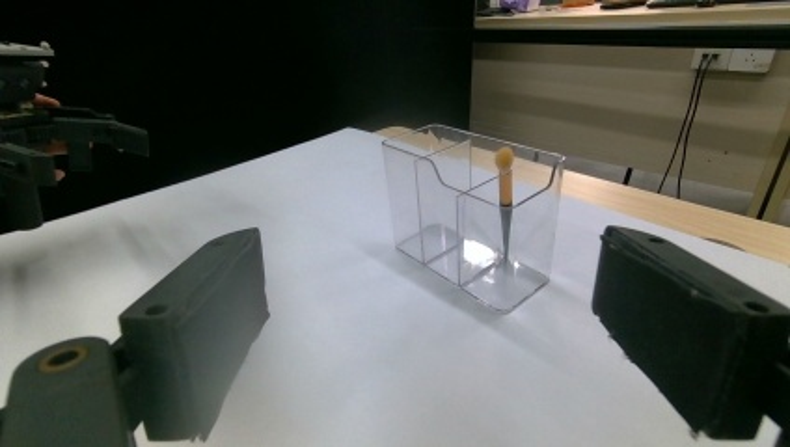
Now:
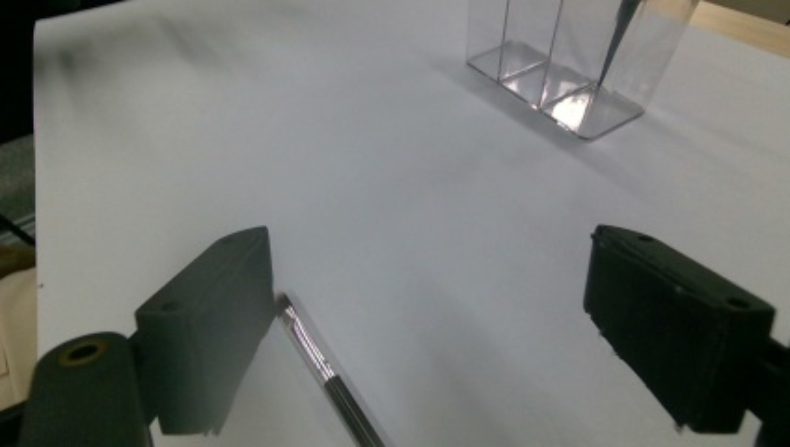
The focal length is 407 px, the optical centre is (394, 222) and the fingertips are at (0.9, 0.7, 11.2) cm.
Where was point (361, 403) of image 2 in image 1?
out of view
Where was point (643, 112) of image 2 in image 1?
[548, 280]
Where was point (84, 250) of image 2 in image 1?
out of view
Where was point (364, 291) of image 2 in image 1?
out of view
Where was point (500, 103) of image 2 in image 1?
[427, 284]
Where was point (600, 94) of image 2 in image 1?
[508, 267]
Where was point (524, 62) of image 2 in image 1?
[443, 243]
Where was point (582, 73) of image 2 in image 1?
[491, 249]
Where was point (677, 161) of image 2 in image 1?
[582, 324]
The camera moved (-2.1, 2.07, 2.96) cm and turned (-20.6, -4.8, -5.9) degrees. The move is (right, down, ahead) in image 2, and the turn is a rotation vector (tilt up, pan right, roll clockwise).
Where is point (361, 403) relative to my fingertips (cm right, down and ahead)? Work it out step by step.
Match in image 1: out of view, so can't triangulate
Depth by eye ≈ 16.1 cm
Right of the camera = (x - centre x) * depth / focal length = (361 - 394) * 16.1 / 407 = -1.3 cm
Down from the camera = (y - centre y) * depth / focal length = (403 - 222) * 16.1 / 407 = 7.2 cm
Offset = (right, down, depth) - fingertips = (-1.3, 7.2, 16.1) - (0.9, 0.7, 11.2) = (-2.2, 6.5, 4.9) cm
Is that point where the fingertips would close? no
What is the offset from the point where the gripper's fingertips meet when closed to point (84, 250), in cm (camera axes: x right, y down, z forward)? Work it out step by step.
Match in image 1: out of view, so can't triangulate
Depth by eye ≈ 22.6 cm
Right of the camera ≈ -17.4 cm
Down from the camera ≈ 1.6 cm
Offset = (right, down, depth) - fingertips = (-17.4, 1.6, 22.6) - (0.9, 0.7, 11.2) = (-18.3, 0.9, 11.4) cm
Is that point where the fingertips would close? no
